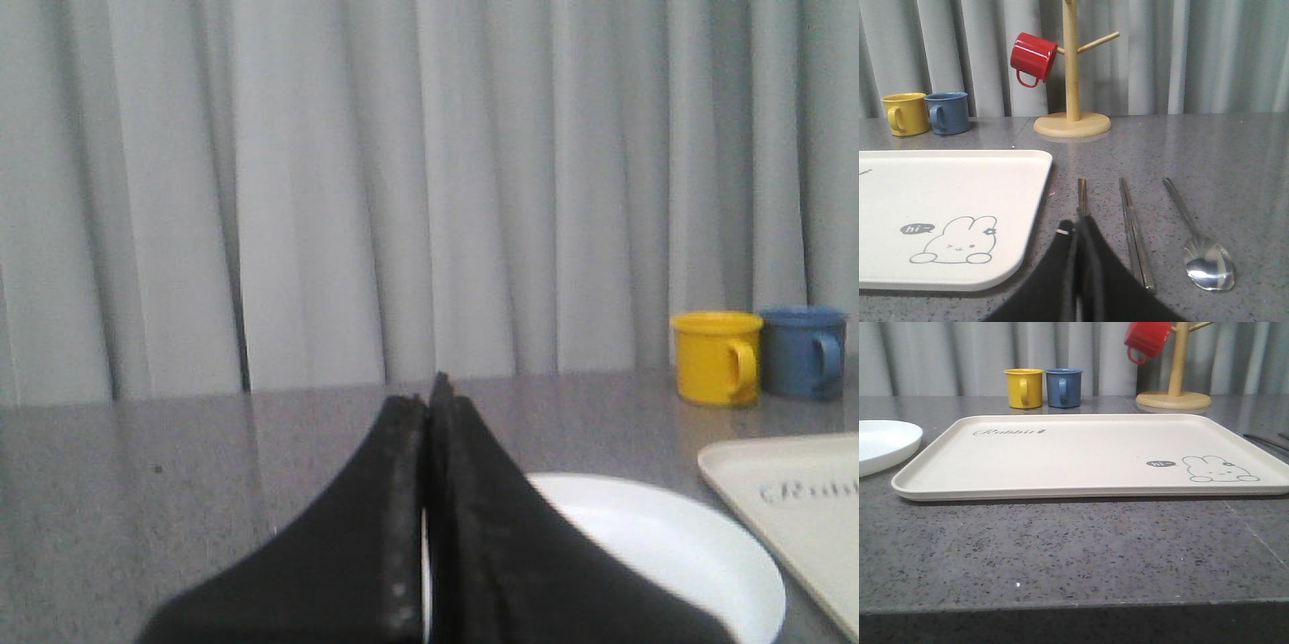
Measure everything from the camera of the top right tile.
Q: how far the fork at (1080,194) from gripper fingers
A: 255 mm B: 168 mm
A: A
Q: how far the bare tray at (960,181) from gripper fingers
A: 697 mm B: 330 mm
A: B
